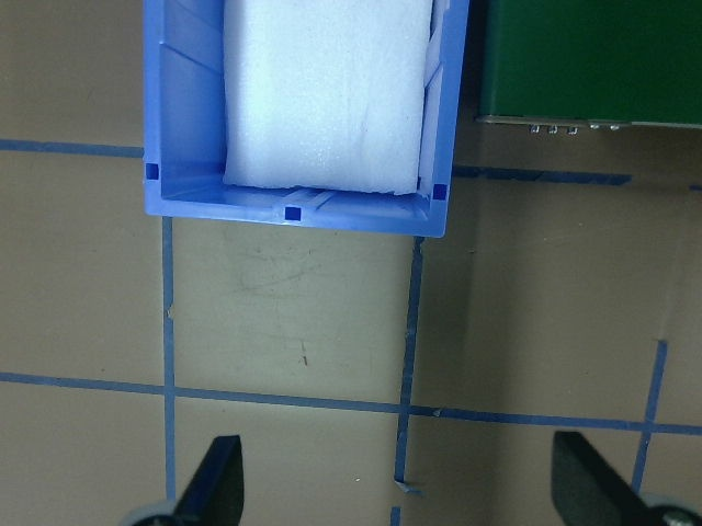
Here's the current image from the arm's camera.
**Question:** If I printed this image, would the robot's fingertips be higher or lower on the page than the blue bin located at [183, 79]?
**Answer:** lower

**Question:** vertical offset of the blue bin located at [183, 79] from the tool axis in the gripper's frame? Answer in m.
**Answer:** up 0.164

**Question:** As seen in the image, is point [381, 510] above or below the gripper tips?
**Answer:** below

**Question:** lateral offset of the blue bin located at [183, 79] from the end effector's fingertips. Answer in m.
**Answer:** left 0.133

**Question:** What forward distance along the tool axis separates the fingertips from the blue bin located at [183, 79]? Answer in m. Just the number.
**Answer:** 0.214

